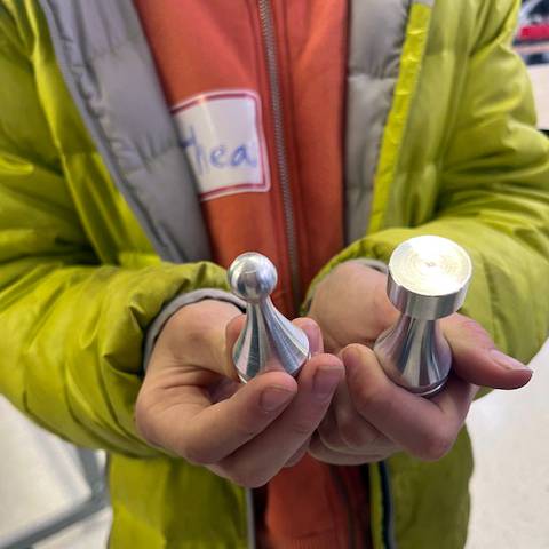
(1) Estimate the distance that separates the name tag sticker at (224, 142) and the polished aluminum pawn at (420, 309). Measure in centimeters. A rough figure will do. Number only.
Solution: 19
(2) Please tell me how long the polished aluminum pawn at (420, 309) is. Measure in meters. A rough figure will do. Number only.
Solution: 0.06
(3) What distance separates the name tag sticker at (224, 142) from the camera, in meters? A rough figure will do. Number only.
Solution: 0.45
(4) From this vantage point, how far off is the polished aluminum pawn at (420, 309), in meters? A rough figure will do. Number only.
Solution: 0.31
